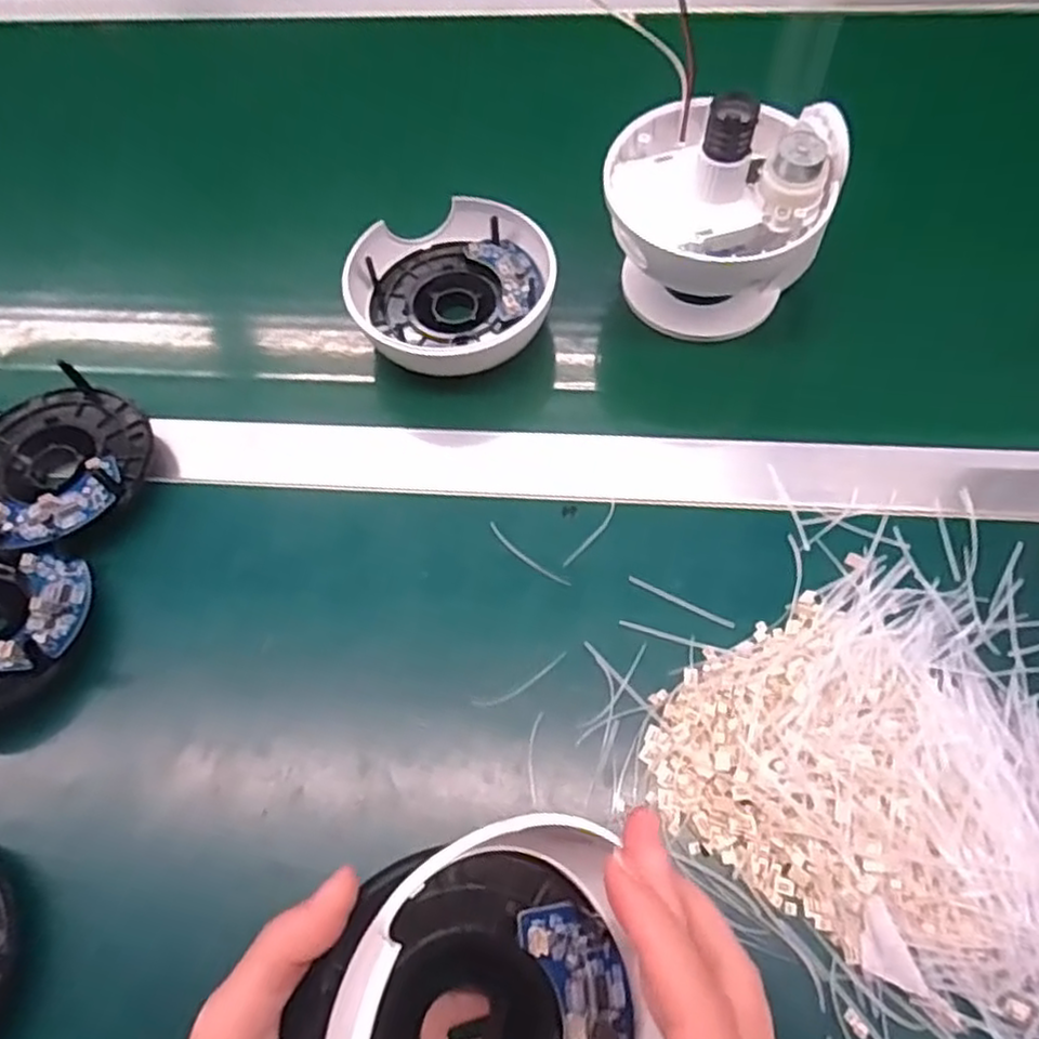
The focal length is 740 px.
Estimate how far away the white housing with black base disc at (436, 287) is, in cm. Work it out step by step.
Opposite edges: (341, 283), (556, 283)
Actual span ≈ 12.3 cm
Span in the image = 556 − 341 = 215 px
Distance from the camera = focal length × actual span ÷ span in the image = 740 × 12.3 ÷ 215 = 42.3 cm
